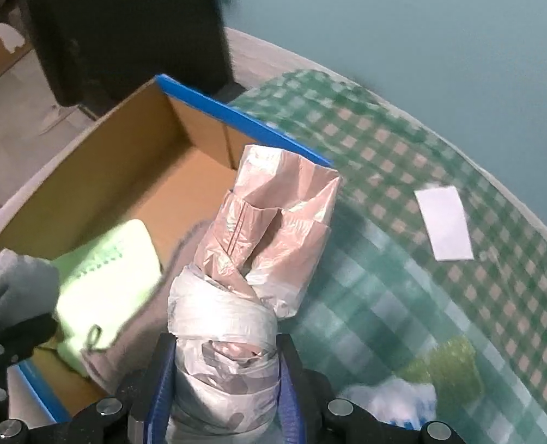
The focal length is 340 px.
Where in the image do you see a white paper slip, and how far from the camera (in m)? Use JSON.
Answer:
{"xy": [445, 223], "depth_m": 0.713}

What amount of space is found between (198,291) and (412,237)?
2.280 ft

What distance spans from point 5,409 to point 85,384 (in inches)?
8.58

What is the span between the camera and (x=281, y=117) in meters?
0.856

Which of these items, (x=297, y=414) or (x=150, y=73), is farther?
(x=150, y=73)

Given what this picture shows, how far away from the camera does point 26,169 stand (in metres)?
1.314

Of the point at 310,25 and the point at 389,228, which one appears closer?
the point at 389,228

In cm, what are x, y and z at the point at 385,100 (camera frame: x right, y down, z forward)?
(30.8, -32.9, 83.4)

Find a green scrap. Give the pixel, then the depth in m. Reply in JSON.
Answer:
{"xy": [445, 365], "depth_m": 0.286}

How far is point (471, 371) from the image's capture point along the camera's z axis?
282 millimetres

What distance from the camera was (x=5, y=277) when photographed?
125 mm

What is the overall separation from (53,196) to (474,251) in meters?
0.810

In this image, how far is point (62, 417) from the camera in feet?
0.605

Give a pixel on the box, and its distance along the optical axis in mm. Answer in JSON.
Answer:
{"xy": [129, 180], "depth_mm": 385}

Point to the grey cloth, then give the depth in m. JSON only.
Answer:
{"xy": [10, 294], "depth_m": 0.124}

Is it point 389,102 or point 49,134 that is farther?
point 49,134

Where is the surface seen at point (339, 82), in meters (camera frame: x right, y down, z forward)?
(0.191, -0.389, 0.873)

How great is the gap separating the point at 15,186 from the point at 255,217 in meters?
1.705

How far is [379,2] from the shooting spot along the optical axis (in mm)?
605

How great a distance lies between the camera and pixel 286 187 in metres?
0.108

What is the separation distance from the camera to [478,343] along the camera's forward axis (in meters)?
0.304

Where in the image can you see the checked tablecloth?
[456,300]
